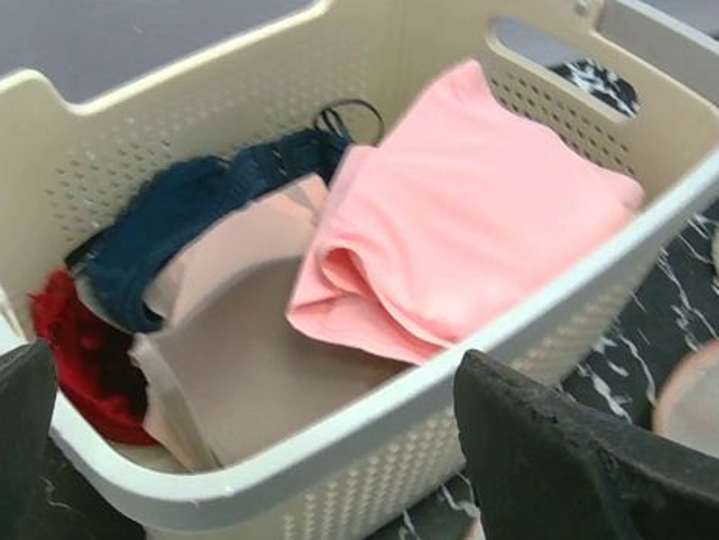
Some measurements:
The Euclidean distance from the gripper fingertips to the red cloth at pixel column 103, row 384 is 27 centimetres.
For alignment with the cream perforated basket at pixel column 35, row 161, the direction of travel is left.
The TCP must translate sideways to align with the pink garment at pixel column 471, row 205, by 11 centimetres right.
From where the picture was taken, the pink garment at pixel column 471, row 205 is about 35 centimetres away.
